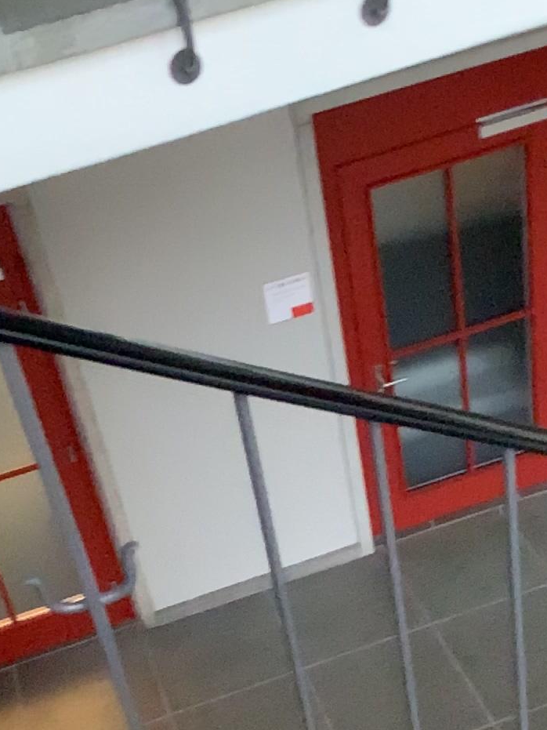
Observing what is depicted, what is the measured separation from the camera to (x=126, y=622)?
1.44 m

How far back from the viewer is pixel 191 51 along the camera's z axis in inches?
71.1

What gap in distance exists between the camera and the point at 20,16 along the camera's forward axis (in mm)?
1772

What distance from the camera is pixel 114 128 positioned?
183 cm

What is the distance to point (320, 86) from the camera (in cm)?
192
